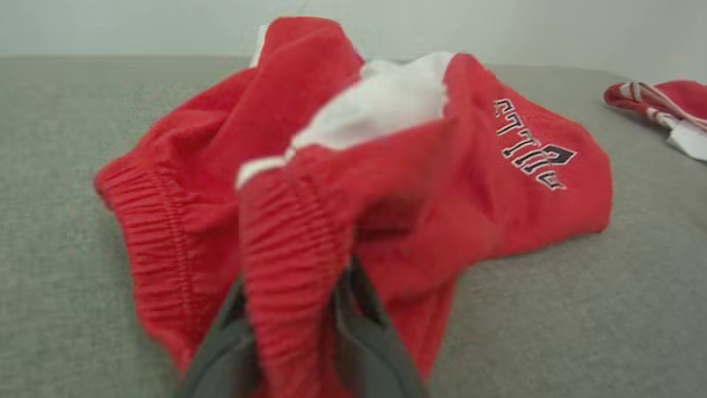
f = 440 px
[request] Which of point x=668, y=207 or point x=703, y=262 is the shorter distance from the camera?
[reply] Point x=703, y=262 is nearer.
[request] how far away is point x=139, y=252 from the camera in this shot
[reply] It's about 4.9 inches away.
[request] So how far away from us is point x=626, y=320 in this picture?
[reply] Roughly 7.7 inches from the viewpoint.
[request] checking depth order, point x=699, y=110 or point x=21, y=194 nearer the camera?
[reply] Point x=21, y=194 is closer.
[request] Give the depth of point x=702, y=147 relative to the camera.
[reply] 14.2 inches, roughly.
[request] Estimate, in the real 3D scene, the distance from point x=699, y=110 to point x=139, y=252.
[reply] Roughly 17.1 inches.
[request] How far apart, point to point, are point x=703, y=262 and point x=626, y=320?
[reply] ~3.8 inches
